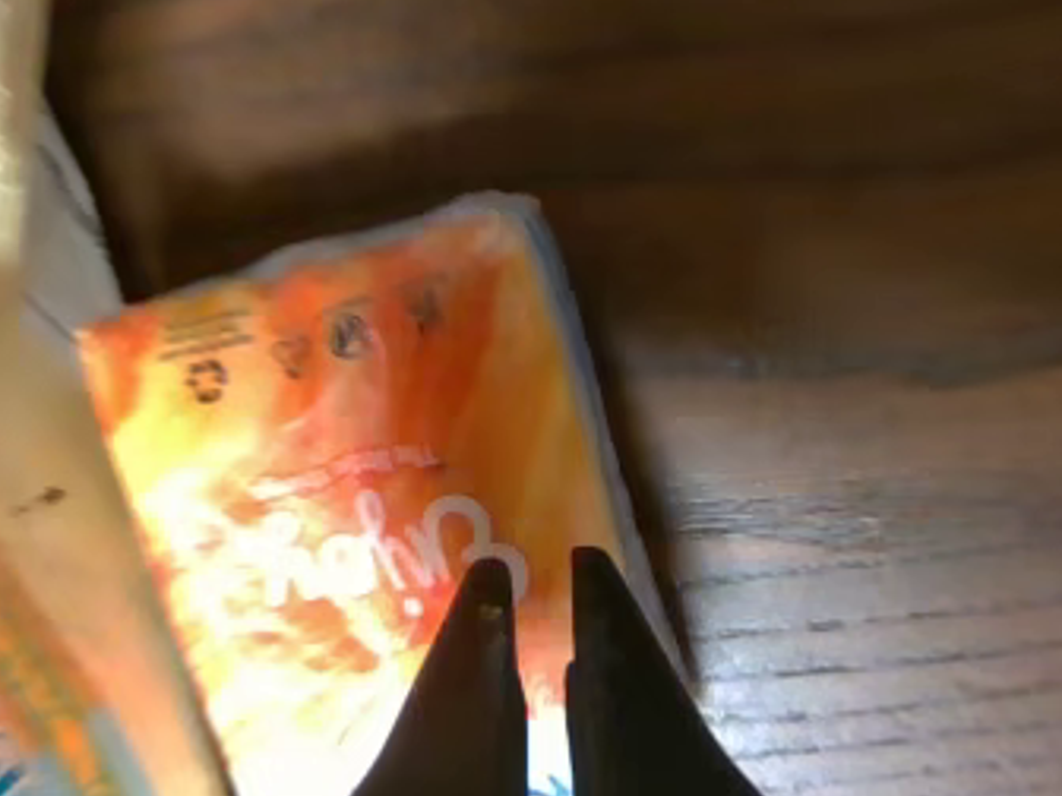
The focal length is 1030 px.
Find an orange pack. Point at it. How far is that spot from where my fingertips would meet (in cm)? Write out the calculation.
Where the fingertips would meet: at (513, 649), depth ≈ 9.5 cm
Orange pack: at (346, 399), depth ≈ 10.3 cm
Ahead = object depth − fingertip depth = 10.3 − 9.5 = 0.8 cm
Right of the fingertips ≈ -1.7 cm
Down from the fingertips ≈ -2.2 cm
Distance = √(ahead² + right² + down²) = √(0.8² + (-1.7)² + (-2.2)²) = 2.9 cm
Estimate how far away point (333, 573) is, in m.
0.11
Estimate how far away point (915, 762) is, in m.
0.13
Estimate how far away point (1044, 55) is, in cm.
11.8
